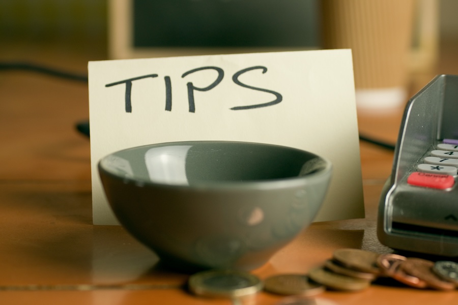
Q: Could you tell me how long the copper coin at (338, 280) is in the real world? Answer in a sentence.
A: Lengthwise, the copper coin at (338, 280) comes in at around 0.8 in.
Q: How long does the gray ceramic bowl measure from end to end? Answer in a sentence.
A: The longest visible dimension of the gray ceramic bowl is 2.9 in.
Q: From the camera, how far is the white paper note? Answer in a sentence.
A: From the look of it, the white paper note is 15.8 in from the camera.
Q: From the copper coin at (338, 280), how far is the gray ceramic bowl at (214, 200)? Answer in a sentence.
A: The vector from the copper coin at (338, 280) to the gray ceramic bowl at (214, 200) has a length of 2.3 in.
